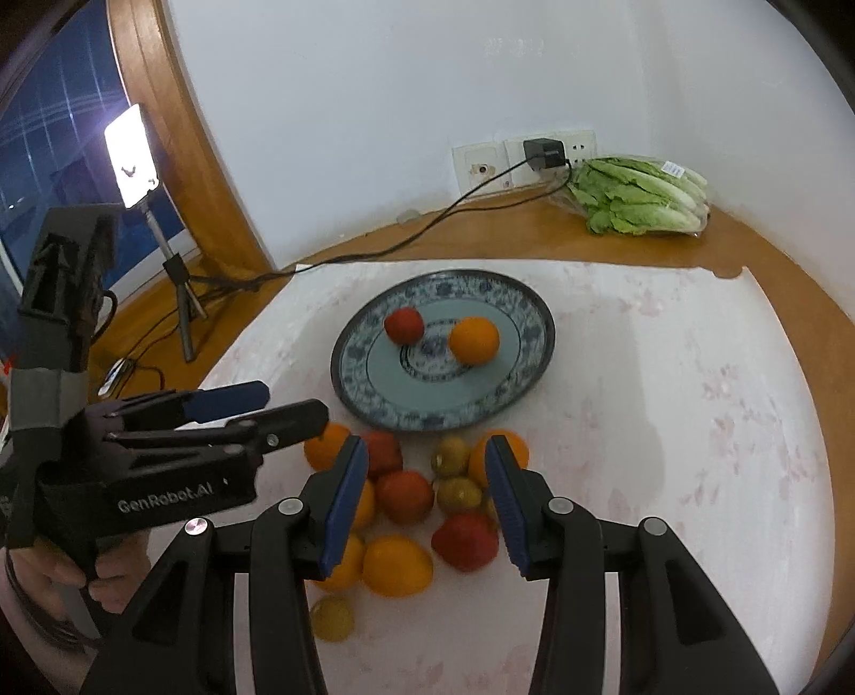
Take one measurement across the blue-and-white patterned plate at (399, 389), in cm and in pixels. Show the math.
True size ≈ 17.3 cm
Opposite edges: (331, 374), (554, 327)
Apparent size = sqrt((554 - 331)^2 + (374 - 327)^2) = 228 px
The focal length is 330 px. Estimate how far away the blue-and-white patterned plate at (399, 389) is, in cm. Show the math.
Depth = focal length * true size / apparent size = 330 * 17.3 / 228 = 25.0 cm
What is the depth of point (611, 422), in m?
0.185
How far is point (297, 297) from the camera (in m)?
0.393
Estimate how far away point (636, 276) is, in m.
0.270
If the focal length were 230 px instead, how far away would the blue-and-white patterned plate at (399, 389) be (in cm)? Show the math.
Depth = focal length * true size / apparent size = 230 * 17.3 / 228 = 17.5 cm
